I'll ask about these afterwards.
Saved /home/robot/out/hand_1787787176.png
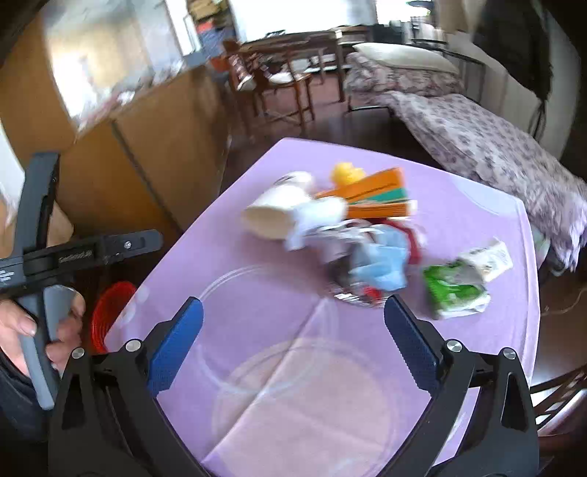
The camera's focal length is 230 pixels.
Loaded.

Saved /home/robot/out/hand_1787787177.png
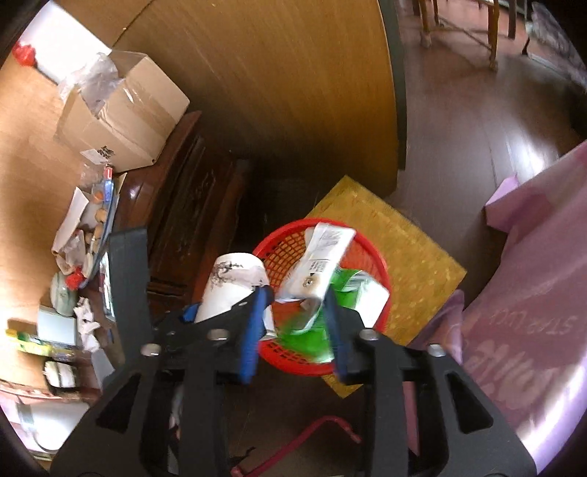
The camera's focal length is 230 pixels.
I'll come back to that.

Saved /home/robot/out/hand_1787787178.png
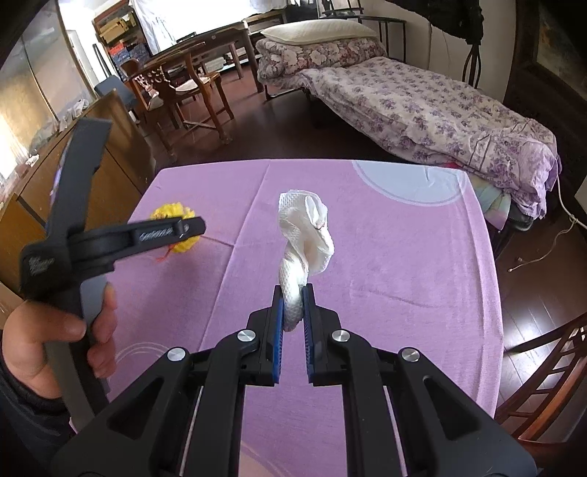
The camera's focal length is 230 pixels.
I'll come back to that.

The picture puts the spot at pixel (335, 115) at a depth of 1.224 m.
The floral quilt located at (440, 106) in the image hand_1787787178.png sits 0.659 m from the camera.
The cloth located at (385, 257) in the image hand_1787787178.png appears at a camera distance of 0.185 m.
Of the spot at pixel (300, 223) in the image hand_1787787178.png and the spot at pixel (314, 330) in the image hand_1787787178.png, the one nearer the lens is the spot at pixel (314, 330) in the image hand_1787787178.png.
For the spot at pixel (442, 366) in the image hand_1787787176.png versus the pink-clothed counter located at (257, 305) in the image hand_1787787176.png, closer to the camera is the spot at pixel (442, 366) in the image hand_1787787176.png.
